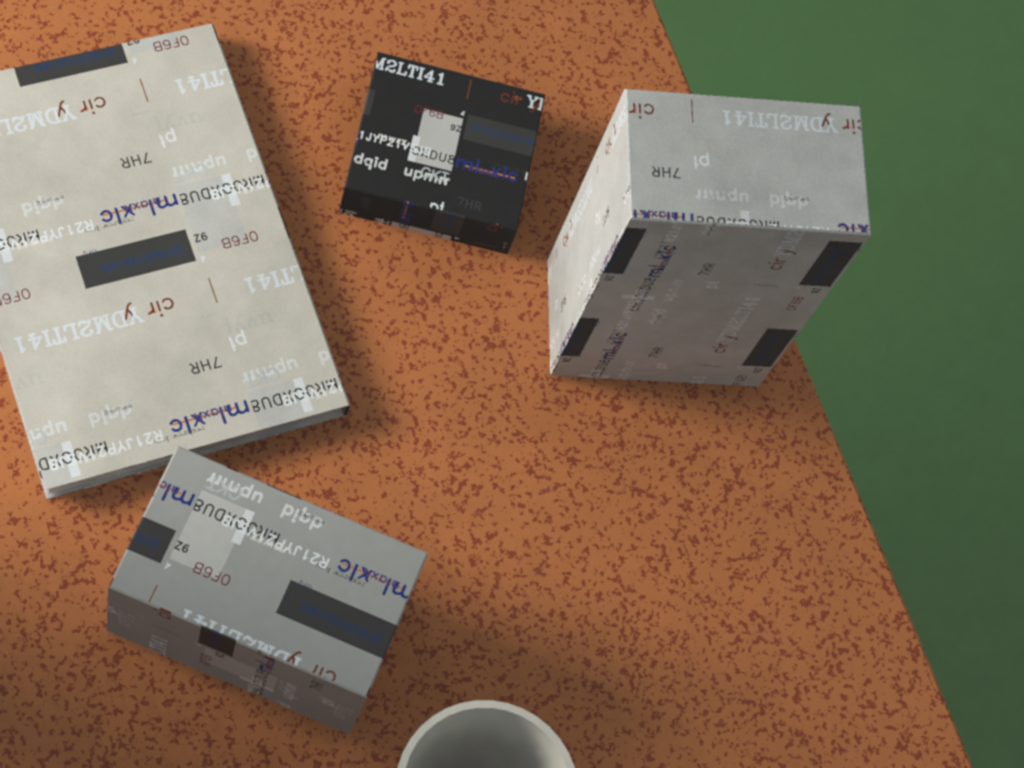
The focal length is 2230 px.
**Question:** Depth reading at the box near 443,153?
**Answer:** 107.3 centimeters, roughly.

**Question:** How far off is the book near 147,266 from whoever took this picture?
**Answer:** Around 103.9 centimeters.

**Question:** The point at 839,167 is how far from the camera?
**Answer:** Around 94.0 centimeters.

**Question:** What distance separates the book near 147,266 from the point at 767,538?
**Answer:** The distance is about 31.8 centimeters.

